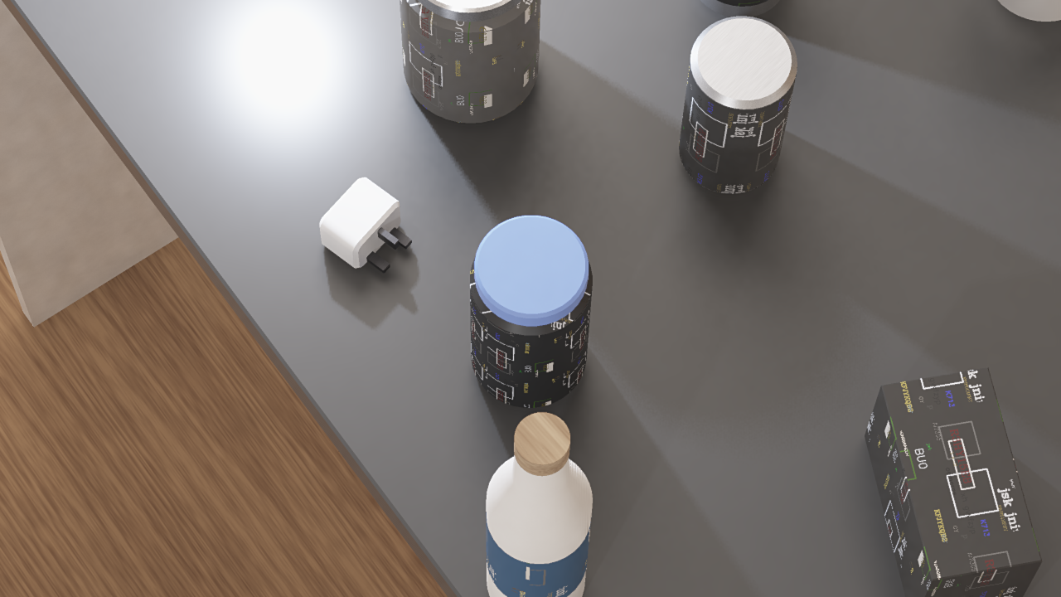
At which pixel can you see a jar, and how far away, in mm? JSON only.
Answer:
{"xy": [530, 311], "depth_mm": 1593}

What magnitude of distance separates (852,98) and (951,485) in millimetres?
318

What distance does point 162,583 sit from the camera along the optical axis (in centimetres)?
261.9

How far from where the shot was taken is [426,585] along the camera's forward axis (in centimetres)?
262.2

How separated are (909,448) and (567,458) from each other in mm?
253

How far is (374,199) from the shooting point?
5.698 ft

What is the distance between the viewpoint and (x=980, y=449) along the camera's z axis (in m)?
1.618

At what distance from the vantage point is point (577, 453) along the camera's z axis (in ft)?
5.586

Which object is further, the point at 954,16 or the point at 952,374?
the point at 954,16

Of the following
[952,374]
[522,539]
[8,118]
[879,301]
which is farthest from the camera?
[8,118]

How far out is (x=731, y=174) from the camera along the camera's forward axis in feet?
5.742

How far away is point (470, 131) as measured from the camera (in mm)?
1797

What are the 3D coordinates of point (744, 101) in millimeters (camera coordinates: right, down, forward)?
(131, -120, 1670)

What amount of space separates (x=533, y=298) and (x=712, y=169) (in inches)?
8.24

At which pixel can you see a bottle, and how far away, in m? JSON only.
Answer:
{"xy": [538, 516], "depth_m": 1.508}

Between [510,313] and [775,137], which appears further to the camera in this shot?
[775,137]

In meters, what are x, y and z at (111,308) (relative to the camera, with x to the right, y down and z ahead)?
(-0.420, 0.010, 2.740)

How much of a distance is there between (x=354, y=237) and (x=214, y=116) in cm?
14.6

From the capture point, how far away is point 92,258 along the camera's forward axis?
8.833 feet
